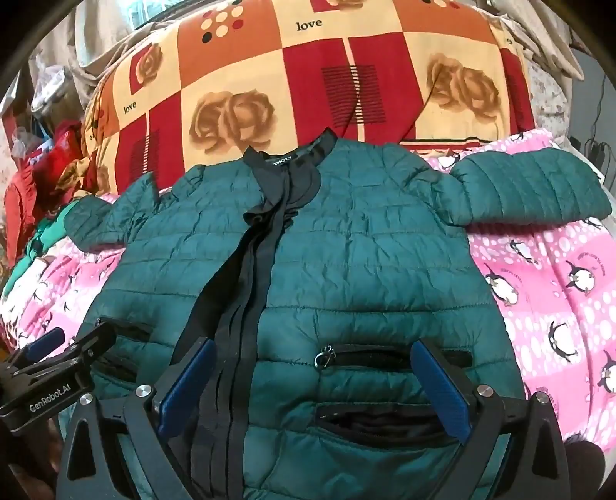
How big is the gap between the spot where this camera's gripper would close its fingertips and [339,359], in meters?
0.035

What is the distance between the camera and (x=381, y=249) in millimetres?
216

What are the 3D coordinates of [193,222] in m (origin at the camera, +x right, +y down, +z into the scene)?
(-0.153, -0.066, 0.281)

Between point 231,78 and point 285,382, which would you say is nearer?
point 285,382

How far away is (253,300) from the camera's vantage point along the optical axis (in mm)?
190

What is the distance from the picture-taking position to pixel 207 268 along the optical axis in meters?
0.223

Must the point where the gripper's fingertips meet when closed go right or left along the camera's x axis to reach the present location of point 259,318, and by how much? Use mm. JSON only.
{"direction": "left", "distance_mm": 40}

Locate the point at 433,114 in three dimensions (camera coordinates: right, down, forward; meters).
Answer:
(0.242, -0.311, 0.343)

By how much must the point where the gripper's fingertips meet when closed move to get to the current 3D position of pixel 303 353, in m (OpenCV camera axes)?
(-0.006, 0.019, 0.027)

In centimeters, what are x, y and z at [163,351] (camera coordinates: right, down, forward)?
(-12.3, 6.6, 16.3)

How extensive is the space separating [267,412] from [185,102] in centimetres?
60.3

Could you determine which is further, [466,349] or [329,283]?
[329,283]

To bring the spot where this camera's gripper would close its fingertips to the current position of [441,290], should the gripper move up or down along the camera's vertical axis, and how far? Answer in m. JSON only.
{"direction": "up", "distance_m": 0.021}

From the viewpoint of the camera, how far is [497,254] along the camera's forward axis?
9.16 inches

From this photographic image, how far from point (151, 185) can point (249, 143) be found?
20.6 cm

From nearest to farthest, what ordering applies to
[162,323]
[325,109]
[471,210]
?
[162,323] < [471,210] < [325,109]

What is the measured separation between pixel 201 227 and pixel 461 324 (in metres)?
0.293

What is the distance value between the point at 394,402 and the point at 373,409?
14mm

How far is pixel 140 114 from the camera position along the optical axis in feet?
1.343

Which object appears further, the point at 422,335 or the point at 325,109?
the point at 325,109

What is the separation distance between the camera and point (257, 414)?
130 millimetres

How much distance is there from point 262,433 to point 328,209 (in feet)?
0.772

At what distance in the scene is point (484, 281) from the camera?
6.74 inches

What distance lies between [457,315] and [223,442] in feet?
0.625

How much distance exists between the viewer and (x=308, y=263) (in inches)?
8.27

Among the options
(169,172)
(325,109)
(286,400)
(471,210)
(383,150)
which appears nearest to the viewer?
(286,400)

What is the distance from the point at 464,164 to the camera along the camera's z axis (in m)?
0.248
